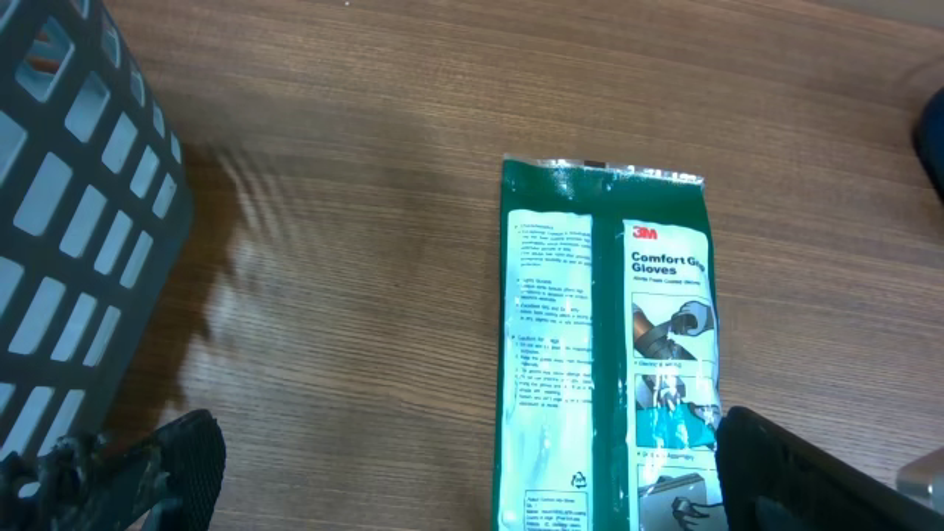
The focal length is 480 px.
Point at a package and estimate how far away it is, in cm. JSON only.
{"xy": [608, 412], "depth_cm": 25.7}
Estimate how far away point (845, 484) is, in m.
0.062
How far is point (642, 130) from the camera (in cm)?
34.0
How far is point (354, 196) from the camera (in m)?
0.298
